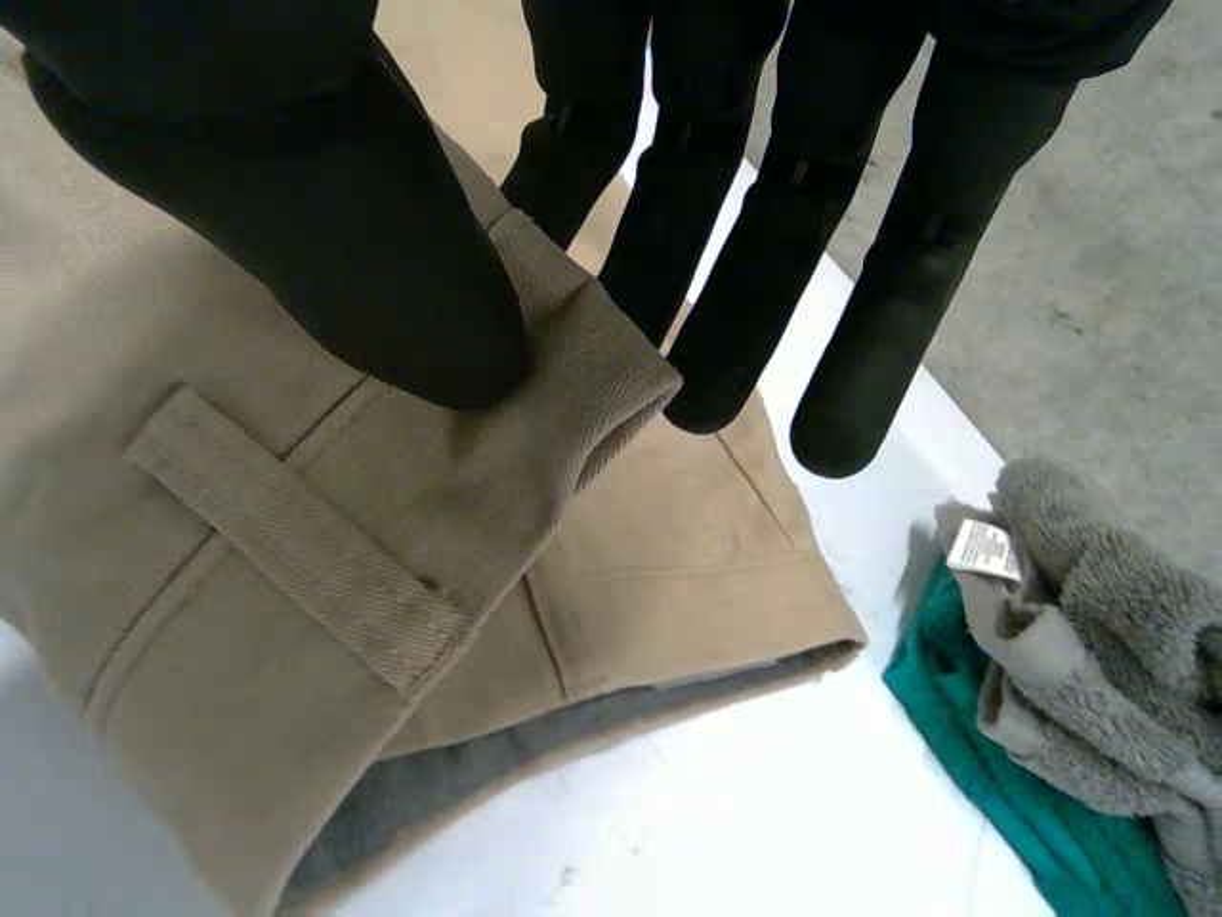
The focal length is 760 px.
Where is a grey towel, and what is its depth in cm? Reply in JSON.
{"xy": [1100, 698], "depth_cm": 26.3}
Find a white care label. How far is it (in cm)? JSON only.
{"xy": [982, 549], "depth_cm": 35.2}
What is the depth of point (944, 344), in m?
0.663
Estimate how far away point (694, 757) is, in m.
0.243
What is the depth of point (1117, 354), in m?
0.598
